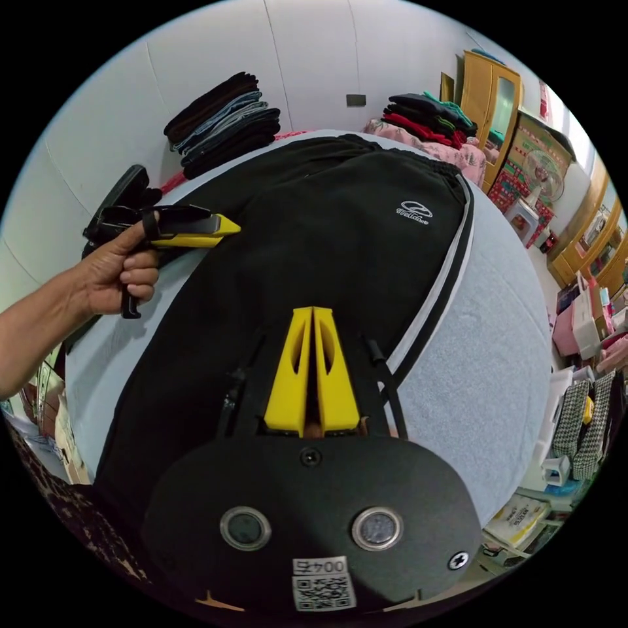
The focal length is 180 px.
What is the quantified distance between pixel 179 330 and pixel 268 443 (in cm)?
18.8

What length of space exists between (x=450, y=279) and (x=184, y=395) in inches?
11.50

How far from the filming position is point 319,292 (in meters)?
0.170

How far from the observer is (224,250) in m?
0.201

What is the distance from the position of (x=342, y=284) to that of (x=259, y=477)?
15.9cm

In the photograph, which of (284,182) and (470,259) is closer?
(470,259)

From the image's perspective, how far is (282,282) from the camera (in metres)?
0.178

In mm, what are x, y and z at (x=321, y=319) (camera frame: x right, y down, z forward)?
(3, 1, 108)

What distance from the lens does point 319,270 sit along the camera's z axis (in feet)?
0.587

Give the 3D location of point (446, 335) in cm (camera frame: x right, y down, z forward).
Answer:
(12.5, 1.6, 14.9)

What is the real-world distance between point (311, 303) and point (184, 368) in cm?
14.7

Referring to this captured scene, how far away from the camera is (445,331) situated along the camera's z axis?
0.492ft

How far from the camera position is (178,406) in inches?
5.50

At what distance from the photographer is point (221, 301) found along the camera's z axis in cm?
17.7

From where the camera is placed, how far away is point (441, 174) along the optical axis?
0.753 feet

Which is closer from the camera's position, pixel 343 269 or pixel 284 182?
pixel 343 269

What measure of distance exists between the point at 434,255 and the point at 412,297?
0.067 metres

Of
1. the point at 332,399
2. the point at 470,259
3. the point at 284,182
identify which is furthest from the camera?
the point at 284,182

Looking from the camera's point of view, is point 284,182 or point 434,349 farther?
point 284,182

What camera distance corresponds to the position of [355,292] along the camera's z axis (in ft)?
0.544

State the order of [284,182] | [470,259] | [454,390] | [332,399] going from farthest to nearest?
[284,182] > [470,259] > [454,390] > [332,399]

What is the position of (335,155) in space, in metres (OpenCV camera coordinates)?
(0.038, -0.317, 0.270)

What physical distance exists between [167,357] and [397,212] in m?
0.327
